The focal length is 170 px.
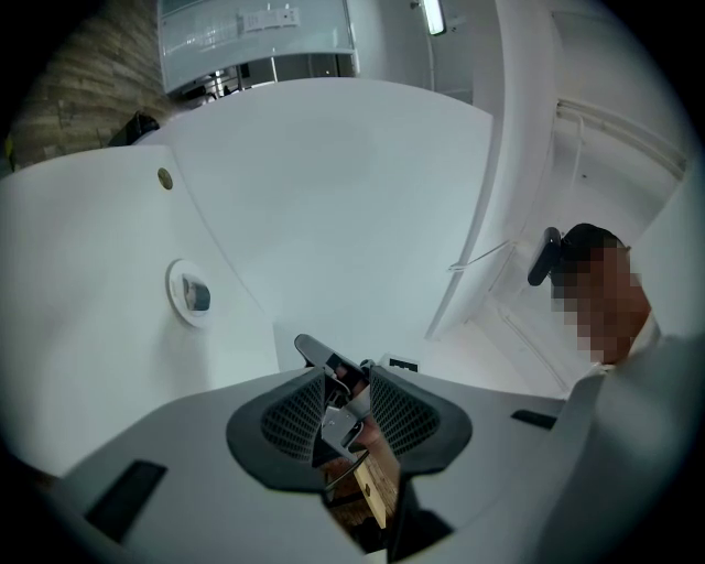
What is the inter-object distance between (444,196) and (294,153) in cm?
75.7

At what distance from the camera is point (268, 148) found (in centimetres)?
37.6

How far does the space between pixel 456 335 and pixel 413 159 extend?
271.5 cm

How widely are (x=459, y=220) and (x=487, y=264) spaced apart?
3.087 ft

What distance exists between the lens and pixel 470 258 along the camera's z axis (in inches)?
49.86

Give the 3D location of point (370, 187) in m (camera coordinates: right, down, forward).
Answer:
(0.068, -0.371, 0.594)

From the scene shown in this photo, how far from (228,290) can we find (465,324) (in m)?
3.21

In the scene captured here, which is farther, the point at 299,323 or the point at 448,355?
the point at 448,355

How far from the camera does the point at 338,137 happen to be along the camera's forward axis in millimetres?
434

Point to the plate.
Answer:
(177,290)

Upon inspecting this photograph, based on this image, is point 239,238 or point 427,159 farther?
point 427,159

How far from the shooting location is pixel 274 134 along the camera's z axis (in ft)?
1.18

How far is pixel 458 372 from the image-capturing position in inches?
82.58

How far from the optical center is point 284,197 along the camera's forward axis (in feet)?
1.62

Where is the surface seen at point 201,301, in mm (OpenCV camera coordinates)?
(-337, 41, 293)

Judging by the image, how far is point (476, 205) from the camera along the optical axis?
923 millimetres

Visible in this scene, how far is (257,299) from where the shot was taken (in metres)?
0.68

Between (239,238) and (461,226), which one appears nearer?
(239,238)
